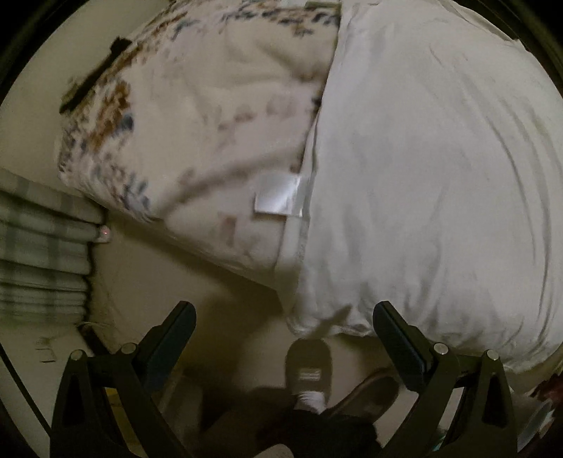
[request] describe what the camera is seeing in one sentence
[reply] A gripper with two fingers is in front of a plain pale cloth and a patterned one, with a tan floor and someone's shoes below.
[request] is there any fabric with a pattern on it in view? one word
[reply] Yes
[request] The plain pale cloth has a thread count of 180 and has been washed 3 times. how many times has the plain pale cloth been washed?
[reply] It has been washed 3 times.
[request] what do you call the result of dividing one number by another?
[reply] The quotient
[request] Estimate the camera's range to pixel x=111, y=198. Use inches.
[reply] about 8 inches
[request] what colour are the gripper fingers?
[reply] The gripper fingers are black.
